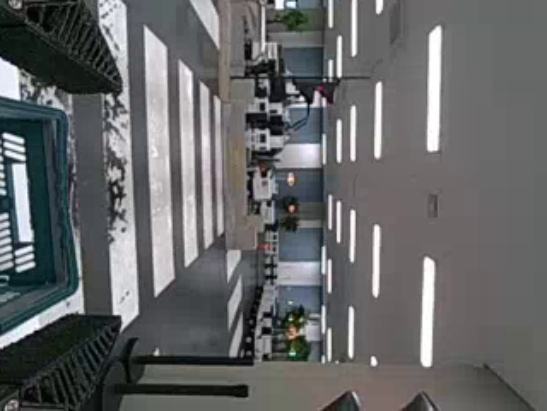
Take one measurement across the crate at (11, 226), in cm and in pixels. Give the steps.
Real size ≈ 20.2 cm
Edge pixels: (11, 327), (15, 101)
Size in pixels = √((15 - 11)² + (327 - 101)²) = 226 px
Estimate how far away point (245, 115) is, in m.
8.376
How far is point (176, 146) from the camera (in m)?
3.798
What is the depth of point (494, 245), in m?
2.791
